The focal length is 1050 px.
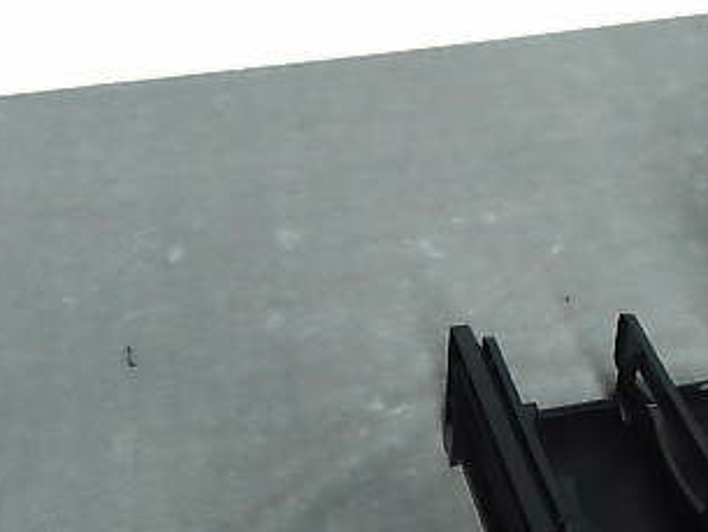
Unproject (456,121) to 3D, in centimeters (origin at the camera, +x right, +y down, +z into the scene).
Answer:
(6.9, -9.7, 71.7)

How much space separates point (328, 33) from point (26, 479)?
0.416m

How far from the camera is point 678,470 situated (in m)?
0.455

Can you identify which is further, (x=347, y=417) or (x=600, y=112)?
(x=600, y=112)

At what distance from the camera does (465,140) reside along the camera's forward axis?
2.291 feet

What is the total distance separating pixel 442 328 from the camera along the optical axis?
561 mm

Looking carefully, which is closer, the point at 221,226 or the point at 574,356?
the point at 574,356

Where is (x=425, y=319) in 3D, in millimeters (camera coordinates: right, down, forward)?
(39, 29, 566)

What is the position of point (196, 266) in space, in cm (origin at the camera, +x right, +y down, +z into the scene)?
(-9.0, 0.0, 60.9)

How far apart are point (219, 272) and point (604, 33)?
379mm

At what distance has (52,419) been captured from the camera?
520 mm

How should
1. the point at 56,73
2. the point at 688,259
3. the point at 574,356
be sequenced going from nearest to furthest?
the point at 574,356
the point at 688,259
the point at 56,73

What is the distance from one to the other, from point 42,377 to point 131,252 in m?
0.105

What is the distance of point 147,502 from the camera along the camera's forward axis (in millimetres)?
477

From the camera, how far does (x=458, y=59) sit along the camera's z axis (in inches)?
30.77

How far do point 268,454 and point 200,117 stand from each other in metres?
0.309

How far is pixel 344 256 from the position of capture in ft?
2.000

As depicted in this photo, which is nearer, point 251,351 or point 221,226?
point 251,351

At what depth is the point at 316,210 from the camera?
25.46 inches

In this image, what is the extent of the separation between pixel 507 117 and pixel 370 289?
19.9 centimetres

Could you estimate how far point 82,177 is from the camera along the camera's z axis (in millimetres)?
680

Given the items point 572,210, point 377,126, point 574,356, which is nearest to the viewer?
point 574,356

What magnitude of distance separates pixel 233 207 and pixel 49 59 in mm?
205
